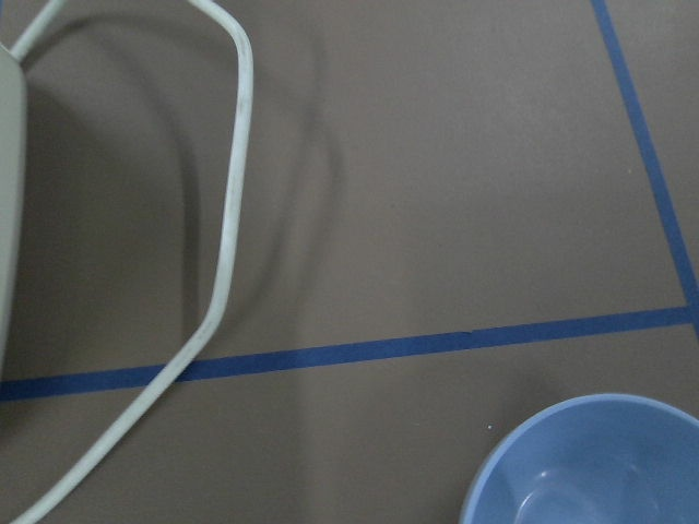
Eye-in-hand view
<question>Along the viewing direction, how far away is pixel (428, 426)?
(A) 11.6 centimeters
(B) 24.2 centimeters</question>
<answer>(B)</answer>
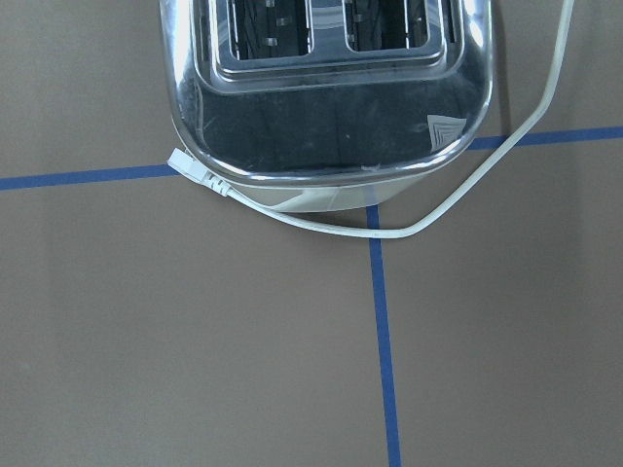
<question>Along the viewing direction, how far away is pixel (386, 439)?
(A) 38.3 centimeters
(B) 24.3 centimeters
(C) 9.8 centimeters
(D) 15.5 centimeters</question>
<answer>(A)</answer>
